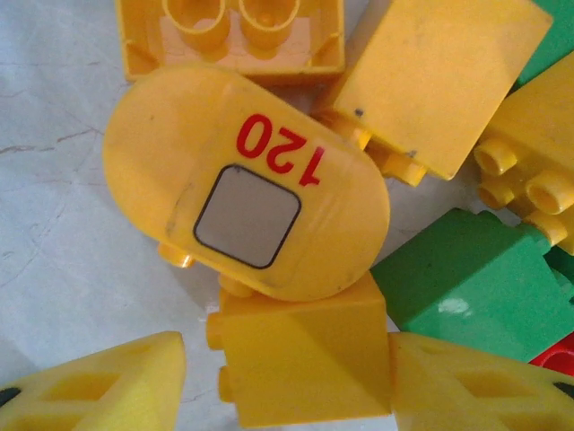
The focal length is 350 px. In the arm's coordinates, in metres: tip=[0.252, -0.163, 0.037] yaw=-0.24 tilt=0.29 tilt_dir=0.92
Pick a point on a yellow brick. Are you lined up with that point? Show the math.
Yellow brick: at (300, 359)
Spot straight below the gripper: (284, 350)
Gap right in the image ~ 0.002 m
Gap up in the image ~ 0.005 m, ignoring height (the point only appears below the landing spot because of the viewpoint)
Image right, in the arm's axes = (cos(yaw), sin(yaw)) = (cos(-0.24), sin(-0.24)) = (0.971, -0.238)
Image up, in the arm's axes = (-sin(yaw), cos(yaw)) = (0.238, 0.971)
Move = gap right * image right + gap up * image up = 0.002 * (0.971, -0.238) + 0.005 * (0.238, 0.971) = (0.003, 0.004) m
Goal = tip + move = (0.252, -0.163) + (0.003, 0.004) = (0.255, -0.159) m
Distance to move = sqrt(0.003**2 + 0.004**2) = 0.005 m
Lined up (within 0.02 m)? 0.005 < 0.02, so yes
